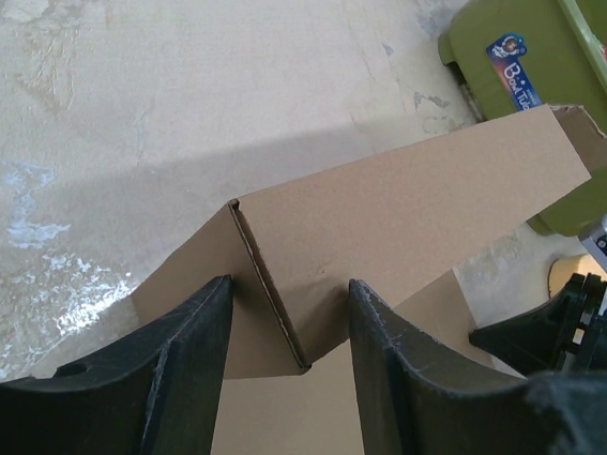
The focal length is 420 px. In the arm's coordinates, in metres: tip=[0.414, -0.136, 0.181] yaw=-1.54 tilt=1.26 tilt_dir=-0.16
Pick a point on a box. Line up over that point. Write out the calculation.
Box: at (389, 220)
Where the gripper would land: (288, 286)
Offset right in the picture: about 0.041 m
Offset up in the picture: about 0.030 m
Picture right, in the arm's axes = (cos(yaw), sin(yaw)) = (cos(-1.54), sin(-1.54)) = (0.031, -1.000)
Picture up, in the arm's axes = (-sin(yaw), cos(yaw)) = (1.000, 0.031)
Move = offset right * picture right + offset up * picture up = 0.041 * (0.031, -1.000) + 0.030 * (1.000, 0.031) = (0.031, -0.040) m
Goal = tip + move = (0.414, -0.136) + (0.031, -0.040) = (0.445, -0.176) m
Length of the move = sqrt(0.031^2 + (-0.040)^2) = 0.051 m
Lined up before the move (within 0.02 m)? 0.051 >= 0.02, so no
